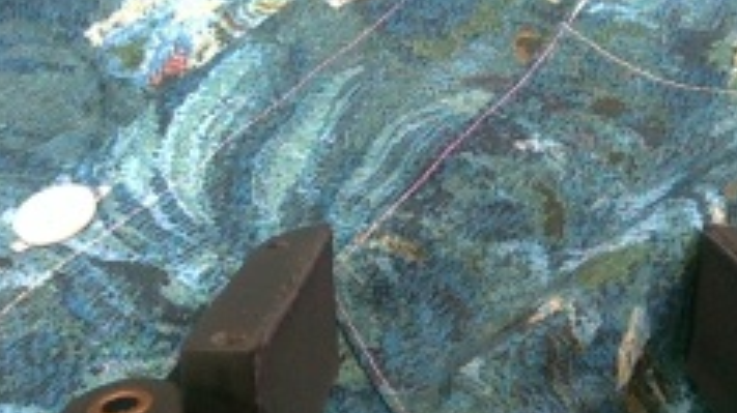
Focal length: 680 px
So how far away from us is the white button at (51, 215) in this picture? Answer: That's 4.4 in.
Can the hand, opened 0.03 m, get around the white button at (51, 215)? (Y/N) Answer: Y
